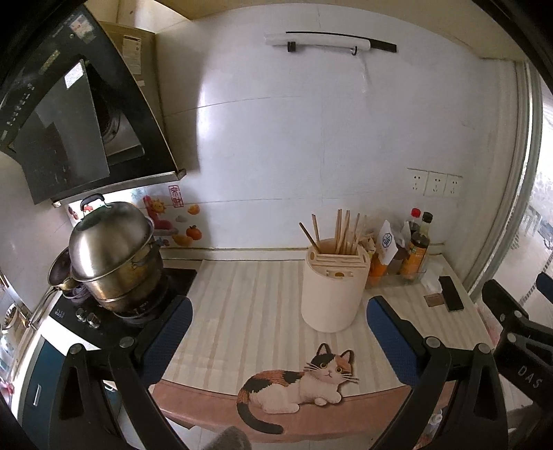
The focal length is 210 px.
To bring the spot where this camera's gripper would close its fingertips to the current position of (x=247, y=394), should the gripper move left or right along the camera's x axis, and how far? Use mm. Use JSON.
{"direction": "left", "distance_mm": 68}

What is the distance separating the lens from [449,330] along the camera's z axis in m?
0.423

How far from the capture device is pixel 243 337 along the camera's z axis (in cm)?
49.7

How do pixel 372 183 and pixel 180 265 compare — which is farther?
pixel 180 265

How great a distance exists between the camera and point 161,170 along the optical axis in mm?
480

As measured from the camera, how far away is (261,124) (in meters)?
0.490

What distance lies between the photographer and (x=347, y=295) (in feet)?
1.353

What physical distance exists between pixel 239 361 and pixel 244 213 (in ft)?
1.404

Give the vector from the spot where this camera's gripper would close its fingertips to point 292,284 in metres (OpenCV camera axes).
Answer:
(0.044, 0.117, 0.514)

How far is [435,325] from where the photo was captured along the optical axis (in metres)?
0.451

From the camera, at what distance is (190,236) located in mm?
716

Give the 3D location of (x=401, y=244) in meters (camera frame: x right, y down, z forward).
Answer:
(0.368, 0.027, 0.557)

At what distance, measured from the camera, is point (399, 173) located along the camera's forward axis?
21.29 inches

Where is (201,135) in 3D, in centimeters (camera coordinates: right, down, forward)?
(-21.2, -27.3, 50.7)

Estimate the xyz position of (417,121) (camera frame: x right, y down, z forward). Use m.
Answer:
(0.394, -0.321, 0.440)

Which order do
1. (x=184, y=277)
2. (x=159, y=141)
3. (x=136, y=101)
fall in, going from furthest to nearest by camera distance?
(x=184, y=277)
(x=159, y=141)
(x=136, y=101)

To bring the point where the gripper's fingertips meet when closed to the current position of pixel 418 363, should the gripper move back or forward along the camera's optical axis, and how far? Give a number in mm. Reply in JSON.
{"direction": "back", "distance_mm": 71}

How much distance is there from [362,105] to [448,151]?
1.098 ft

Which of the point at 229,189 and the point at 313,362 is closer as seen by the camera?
the point at 313,362

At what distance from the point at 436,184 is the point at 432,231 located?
7.93 inches

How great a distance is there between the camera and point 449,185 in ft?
1.753

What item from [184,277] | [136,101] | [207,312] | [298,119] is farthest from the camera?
[184,277]

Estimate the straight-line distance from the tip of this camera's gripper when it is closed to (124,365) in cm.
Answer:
9.8

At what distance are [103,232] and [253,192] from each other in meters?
0.429

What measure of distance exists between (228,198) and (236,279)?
26.0cm

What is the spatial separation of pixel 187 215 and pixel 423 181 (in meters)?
0.778
